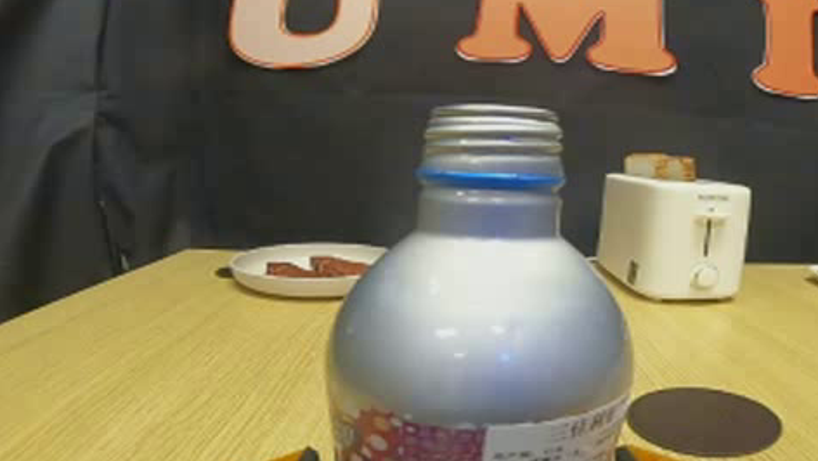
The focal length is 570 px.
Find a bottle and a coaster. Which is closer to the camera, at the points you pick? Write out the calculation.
Bottle: pixel (482, 349), depth ≈ 10.1 cm
Coaster: pixel (697, 422), depth ≈ 28.7 cm
Compare the depths: 10.1 < 28.7
Closer: bottle
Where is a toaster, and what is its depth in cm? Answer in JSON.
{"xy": [675, 222], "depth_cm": 52.1}
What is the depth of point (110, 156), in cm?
77.5
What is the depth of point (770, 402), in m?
0.305
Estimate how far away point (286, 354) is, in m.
0.405
